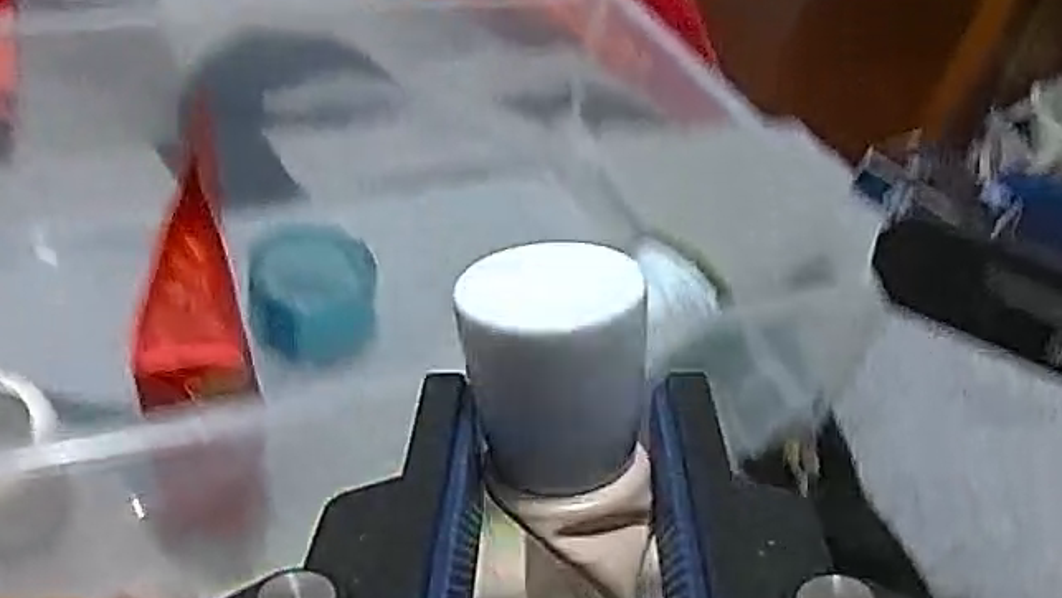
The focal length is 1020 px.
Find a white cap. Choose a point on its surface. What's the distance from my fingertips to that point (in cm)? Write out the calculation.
Where the fingertips would meet: at (571, 414), depth ≈ 13.1 cm
White cap: at (549, 317), depth ≈ 10.7 cm
Ahead = object depth − fingertip depth = 10.7 − 13.1 = -2.4 cm
Right of the fingertips ≈ -0.2 cm
Down from the fingertips ≈ -1.7 cm
Straight-line distance = √(ahead² + right² + down²) = √((-2.4)² + (-0.2)² + (-1.7)²) = 2.9 cm
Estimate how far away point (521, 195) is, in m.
0.378
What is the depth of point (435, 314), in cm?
31.7
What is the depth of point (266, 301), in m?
0.280
